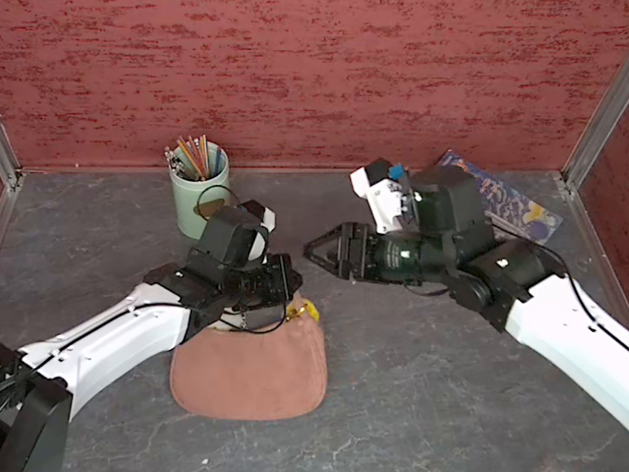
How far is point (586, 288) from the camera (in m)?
1.06
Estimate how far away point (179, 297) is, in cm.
62.6
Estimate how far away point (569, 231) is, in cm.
114.8
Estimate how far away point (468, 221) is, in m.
0.59
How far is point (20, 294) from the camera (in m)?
1.04
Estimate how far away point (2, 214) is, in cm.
122.0
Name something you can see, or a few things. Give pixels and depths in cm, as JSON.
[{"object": "coloured pencils bundle", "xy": [198, 157], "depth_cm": 106.0}]
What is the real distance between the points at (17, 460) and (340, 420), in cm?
55.8
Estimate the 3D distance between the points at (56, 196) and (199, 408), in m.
0.56
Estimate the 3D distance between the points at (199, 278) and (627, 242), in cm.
86.0
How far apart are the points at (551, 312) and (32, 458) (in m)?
0.44
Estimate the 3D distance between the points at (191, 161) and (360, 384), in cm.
48.8
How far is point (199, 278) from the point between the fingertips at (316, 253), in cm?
16.6
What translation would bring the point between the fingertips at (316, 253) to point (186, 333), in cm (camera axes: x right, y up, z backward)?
-15.1, -8.2, 12.1
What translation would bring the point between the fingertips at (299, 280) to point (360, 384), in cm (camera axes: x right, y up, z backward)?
10.1, -17.2, -6.7
